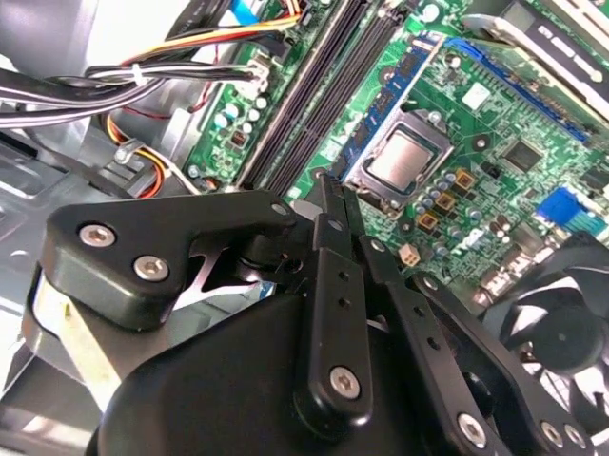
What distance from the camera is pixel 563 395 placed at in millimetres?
196

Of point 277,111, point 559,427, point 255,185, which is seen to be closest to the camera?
point 559,427

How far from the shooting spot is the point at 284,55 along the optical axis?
19.4cm

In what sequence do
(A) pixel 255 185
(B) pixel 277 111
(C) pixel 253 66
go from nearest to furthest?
(C) pixel 253 66, (B) pixel 277 111, (A) pixel 255 185

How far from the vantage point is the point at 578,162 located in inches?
9.71

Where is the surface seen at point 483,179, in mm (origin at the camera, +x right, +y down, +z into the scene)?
(123, -31, 255)

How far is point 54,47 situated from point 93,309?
0.239m

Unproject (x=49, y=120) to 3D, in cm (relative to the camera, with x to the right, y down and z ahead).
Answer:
(-11.5, -4.8, 16.9)

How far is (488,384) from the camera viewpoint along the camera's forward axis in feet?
0.320

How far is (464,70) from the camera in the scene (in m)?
0.220

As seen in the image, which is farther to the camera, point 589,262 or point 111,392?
point 589,262

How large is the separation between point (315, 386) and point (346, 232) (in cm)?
7.0

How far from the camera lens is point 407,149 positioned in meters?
0.239

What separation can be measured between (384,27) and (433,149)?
0.079 metres

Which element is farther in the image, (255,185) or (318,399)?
(255,185)

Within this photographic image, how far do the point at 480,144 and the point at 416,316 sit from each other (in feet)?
0.612

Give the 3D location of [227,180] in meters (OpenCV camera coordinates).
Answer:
(-0.052, -0.030, 0.261)

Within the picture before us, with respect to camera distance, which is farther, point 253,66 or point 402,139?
point 402,139

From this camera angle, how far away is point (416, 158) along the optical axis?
0.793 feet

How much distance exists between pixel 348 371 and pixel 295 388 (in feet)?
0.033

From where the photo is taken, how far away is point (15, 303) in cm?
13.3

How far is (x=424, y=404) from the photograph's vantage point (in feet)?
0.238

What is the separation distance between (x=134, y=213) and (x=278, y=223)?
0.041 meters
